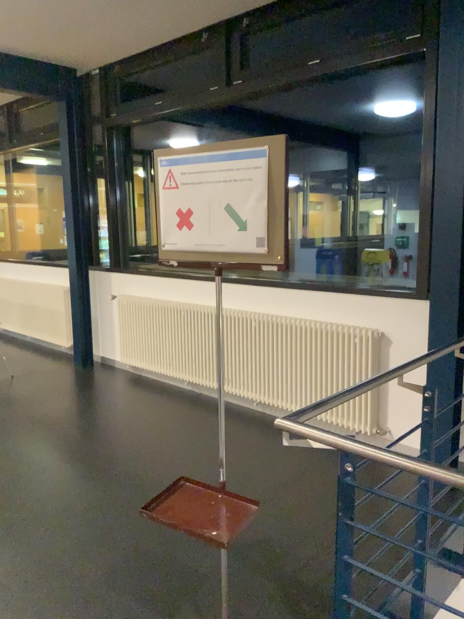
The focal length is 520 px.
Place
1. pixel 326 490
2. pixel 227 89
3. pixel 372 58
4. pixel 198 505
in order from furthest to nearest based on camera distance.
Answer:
1. pixel 227 89
2. pixel 372 58
3. pixel 326 490
4. pixel 198 505

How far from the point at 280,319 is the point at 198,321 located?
0.94 metres

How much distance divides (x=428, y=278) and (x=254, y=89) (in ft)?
6.83

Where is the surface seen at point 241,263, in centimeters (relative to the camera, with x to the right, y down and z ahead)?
(3, -12, 157)

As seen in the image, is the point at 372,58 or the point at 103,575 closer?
the point at 103,575

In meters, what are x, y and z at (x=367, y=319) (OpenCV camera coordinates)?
(0.95, 0.12, 3.61)

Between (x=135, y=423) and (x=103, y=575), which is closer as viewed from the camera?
(x=103, y=575)

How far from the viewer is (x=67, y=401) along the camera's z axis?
179 inches

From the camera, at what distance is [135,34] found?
173 inches

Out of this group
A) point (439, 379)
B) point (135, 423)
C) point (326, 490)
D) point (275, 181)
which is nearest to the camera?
point (275, 181)

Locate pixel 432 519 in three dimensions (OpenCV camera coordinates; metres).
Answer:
(0.88, 0.95, 2.26)

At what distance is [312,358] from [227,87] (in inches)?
93.2

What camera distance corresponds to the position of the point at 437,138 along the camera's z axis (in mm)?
2926

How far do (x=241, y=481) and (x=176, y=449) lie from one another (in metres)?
0.64

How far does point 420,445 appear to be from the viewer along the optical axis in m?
2.10

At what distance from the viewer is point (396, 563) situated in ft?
6.98

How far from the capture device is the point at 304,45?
439 centimetres

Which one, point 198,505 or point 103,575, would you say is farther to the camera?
point 103,575

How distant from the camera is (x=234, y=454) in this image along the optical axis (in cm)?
353

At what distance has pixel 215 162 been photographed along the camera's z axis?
5.11ft

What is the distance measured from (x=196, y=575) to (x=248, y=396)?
2113 mm

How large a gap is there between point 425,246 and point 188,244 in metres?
2.16

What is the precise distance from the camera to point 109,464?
11.1 ft
